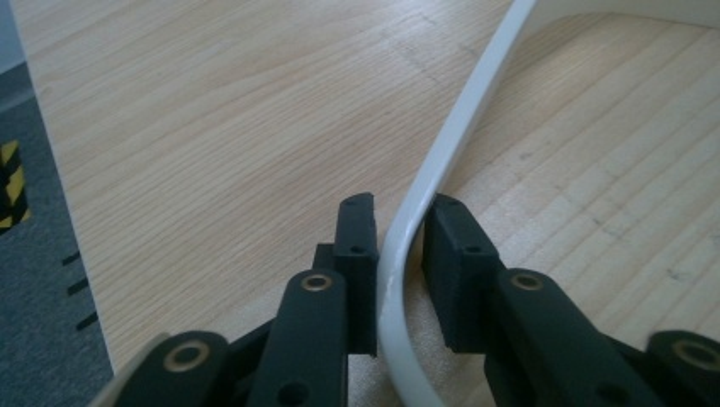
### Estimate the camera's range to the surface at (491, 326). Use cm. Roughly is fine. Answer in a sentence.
Measured from the camera, the surface at (491, 326) is 7 cm away.

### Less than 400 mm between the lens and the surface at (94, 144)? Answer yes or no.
Yes.

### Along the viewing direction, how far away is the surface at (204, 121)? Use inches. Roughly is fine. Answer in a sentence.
Relative to the camera, the surface at (204, 121) sits at a depth of 6 in.

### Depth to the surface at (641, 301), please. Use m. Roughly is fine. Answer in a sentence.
In camera coordinates, the surface at (641, 301) has a depth of 0.10 m.

